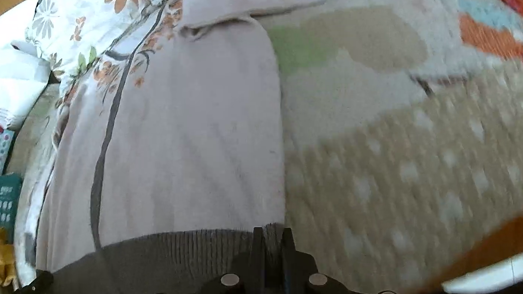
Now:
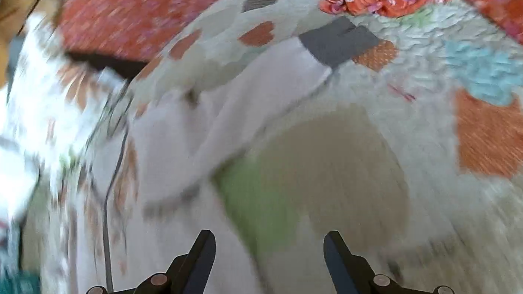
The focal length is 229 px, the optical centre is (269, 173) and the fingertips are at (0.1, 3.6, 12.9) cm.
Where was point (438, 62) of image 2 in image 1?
[450, 2]
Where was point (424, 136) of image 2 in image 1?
[437, 27]
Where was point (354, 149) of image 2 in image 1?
[382, 23]
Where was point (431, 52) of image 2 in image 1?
out of view
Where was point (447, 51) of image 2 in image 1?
[458, 0]
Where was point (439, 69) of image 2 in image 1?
[450, 5]
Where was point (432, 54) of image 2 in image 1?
out of view
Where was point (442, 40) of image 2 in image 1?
out of view
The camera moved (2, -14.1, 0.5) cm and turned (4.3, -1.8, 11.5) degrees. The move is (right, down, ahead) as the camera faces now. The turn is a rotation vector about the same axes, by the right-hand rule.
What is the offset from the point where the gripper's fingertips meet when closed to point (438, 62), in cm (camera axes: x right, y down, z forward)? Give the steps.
Same point in image 1: (450, 2)
Lens distortion: too large to triangulate
Estimated depth ~ 16.1 cm
Right of the camera ~ 16.9 cm
Down from the camera ~ -11.1 cm
From the fingertips = (right, down, depth) - fingertips = (16.9, -11.1, 16.1) - (0.1, 3.6, 12.9) = (16.8, -14.7, 3.2) cm
Is that point where the fingertips would close? no
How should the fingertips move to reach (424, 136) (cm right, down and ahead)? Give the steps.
Same point in image 1: (437, 27)
Lens distortion: too large to triangulate
Estimated depth ~ 15.3 cm
Right of the camera ~ 12.6 cm
Down from the camera ~ -3.0 cm
From the fingertips = (right, down, depth) - fingertips = (12.6, -3.0, 15.3) - (0.1, 3.6, 12.9) = (12.5, -6.6, 2.4) cm
Is that point where the fingertips would close? no
